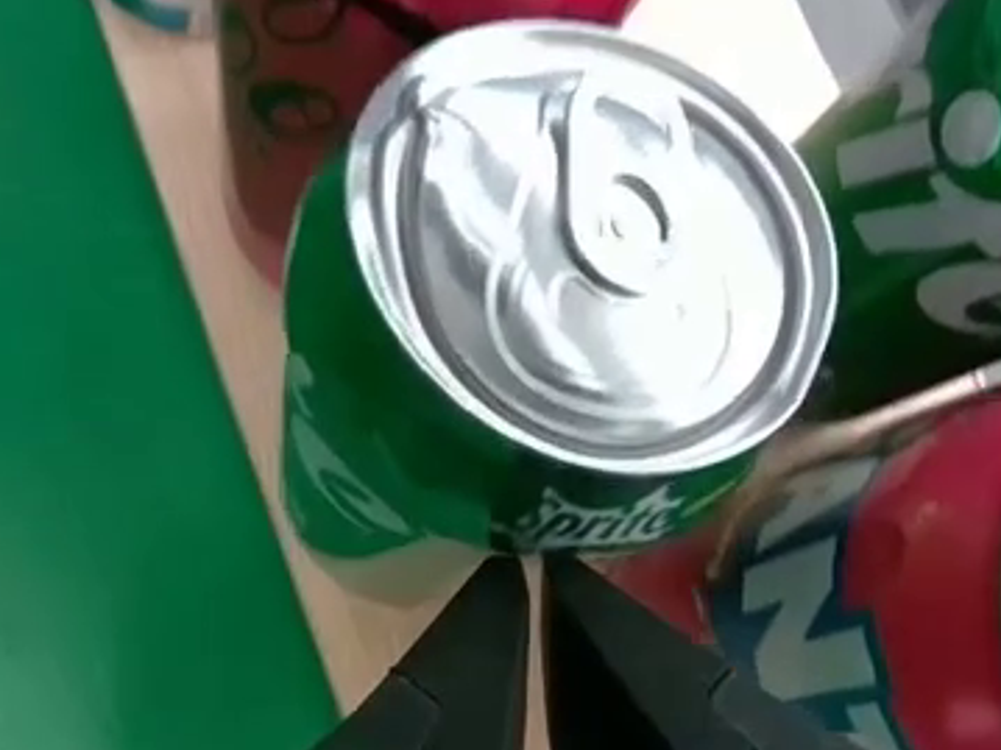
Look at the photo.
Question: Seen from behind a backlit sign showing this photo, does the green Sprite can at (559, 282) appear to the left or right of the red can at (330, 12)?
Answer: left

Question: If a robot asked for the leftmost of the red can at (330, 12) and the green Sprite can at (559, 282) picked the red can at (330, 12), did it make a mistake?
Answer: no

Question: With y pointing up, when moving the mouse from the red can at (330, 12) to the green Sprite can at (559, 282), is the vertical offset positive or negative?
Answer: negative

